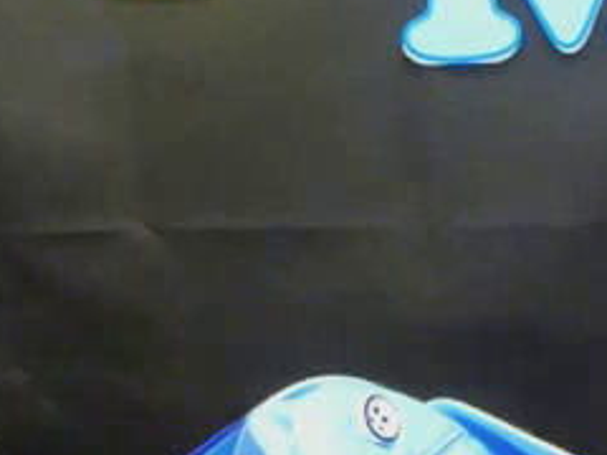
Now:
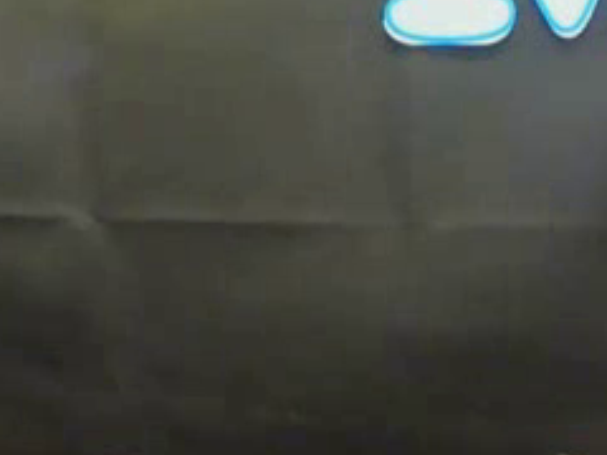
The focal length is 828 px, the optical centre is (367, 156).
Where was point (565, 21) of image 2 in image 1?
[566, 38]
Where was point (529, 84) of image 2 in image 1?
[536, 96]
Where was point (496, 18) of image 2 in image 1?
[504, 38]
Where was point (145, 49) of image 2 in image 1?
[187, 77]
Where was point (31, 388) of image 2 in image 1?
[106, 379]
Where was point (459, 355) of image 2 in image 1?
[484, 336]
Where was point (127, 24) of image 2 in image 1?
[168, 54]
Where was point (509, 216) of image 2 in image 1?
[523, 214]
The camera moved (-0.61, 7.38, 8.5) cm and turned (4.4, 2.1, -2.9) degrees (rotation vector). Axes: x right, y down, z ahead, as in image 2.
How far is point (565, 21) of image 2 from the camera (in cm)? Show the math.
Match in image 1: (566, 38)
Lens distortion: too large to triangulate
Depth by eye ≈ 69.7 cm
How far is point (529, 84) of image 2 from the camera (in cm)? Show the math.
Match in image 1: (536, 96)
Lens distortion: too large to triangulate
Depth by eye ≈ 70.5 cm
